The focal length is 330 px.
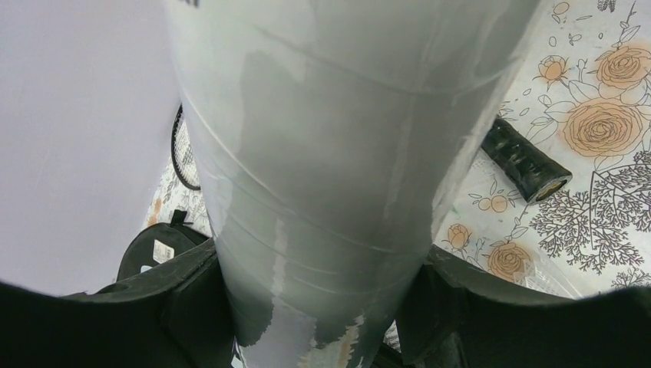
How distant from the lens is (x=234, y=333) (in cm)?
11.5

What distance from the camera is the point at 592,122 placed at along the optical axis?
216mm

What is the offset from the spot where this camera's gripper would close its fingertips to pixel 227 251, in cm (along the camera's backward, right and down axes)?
(6.1, -2.4, -0.2)

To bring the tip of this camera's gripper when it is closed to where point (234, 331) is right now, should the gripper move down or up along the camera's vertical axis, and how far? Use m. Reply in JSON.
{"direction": "down", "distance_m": 0.032}

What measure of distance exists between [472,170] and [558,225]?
0.228ft

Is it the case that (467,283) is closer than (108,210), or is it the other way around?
(467,283)

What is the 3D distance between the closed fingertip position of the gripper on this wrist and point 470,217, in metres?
0.154

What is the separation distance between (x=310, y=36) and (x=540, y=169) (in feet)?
0.682

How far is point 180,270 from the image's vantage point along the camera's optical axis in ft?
0.285

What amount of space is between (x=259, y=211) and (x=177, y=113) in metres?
0.642

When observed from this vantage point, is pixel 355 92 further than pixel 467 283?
No

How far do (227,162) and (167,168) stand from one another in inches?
24.71

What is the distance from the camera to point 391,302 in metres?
0.097

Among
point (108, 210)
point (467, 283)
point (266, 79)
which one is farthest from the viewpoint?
point (108, 210)

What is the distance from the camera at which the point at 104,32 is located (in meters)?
0.511

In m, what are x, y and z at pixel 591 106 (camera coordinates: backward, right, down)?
(-0.218, 0.176, -0.054)

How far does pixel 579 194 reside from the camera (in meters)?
0.212

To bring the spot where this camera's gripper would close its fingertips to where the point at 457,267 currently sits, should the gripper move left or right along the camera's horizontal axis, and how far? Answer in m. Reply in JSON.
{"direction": "right", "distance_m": 0.038}

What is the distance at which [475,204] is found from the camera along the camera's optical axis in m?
0.253

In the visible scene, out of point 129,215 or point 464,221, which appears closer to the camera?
point 464,221

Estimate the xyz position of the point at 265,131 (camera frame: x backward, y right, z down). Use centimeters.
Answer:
(-6.1, -1.1, -1.0)

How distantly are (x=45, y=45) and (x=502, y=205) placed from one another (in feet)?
2.054

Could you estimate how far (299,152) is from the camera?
6.2 centimetres

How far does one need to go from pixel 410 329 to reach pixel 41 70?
623 mm

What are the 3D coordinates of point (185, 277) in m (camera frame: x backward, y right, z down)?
(-0.082, -0.035, 0.022)

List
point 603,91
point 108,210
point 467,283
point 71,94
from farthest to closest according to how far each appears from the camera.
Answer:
1. point 108,210
2. point 71,94
3. point 603,91
4. point 467,283

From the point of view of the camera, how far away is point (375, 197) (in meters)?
0.068
